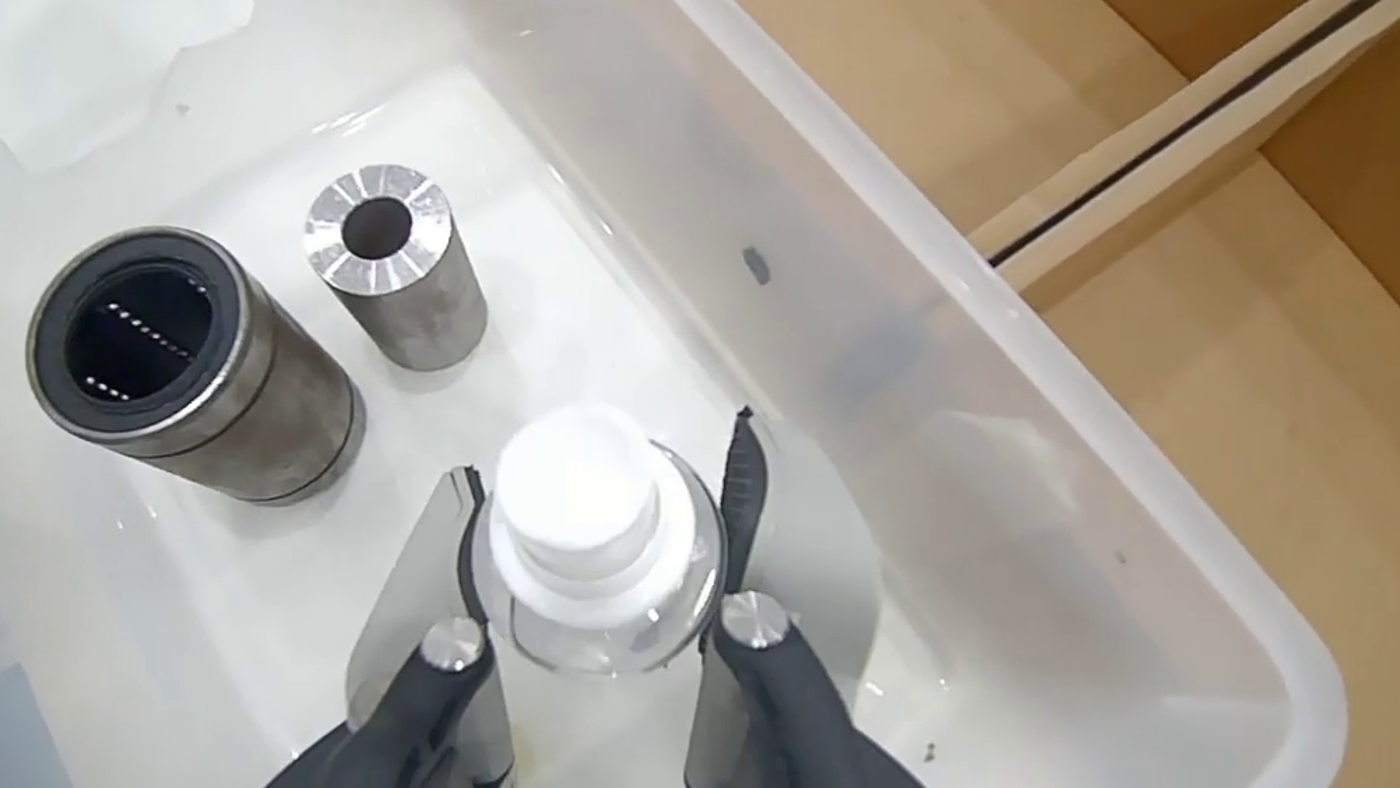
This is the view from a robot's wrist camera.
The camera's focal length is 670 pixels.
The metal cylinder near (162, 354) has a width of 5 cm.
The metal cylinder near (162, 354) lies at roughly 17 cm from the camera.
